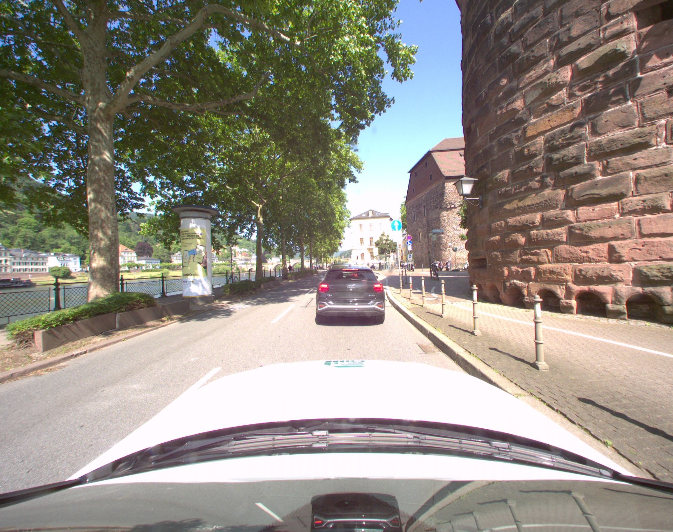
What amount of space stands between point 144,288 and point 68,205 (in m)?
4.81

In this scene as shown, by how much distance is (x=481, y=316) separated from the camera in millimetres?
5789

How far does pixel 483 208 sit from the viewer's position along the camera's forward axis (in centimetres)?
761

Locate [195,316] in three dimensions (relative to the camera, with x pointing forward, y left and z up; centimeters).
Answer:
(871, 505, -178)

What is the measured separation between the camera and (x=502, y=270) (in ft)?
22.6

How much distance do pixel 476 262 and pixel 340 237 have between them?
119ft

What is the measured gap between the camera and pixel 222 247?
23.0 meters

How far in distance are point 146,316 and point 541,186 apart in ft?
36.2

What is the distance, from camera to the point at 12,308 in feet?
24.8

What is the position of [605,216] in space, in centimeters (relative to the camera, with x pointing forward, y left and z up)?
(510, -536, 96)

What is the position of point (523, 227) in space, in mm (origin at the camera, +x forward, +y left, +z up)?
(6354, -4585, 910)

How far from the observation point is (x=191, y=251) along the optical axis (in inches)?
433

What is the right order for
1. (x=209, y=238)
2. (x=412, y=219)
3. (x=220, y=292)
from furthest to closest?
(x=412, y=219) > (x=220, y=292) > (x=209, y=238)

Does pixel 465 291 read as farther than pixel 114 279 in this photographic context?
Yes

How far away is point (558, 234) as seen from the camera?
5665mm

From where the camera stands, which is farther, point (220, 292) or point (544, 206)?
point (220, 292)

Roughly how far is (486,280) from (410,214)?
48.8 metres

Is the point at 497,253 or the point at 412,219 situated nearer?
the point at 497,253

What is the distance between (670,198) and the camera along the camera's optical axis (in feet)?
15.0

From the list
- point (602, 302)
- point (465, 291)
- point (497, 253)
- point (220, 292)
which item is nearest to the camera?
point (602, 302)

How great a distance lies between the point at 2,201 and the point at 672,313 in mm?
21957

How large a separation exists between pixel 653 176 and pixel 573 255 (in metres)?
1.79

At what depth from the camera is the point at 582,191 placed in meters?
5.29
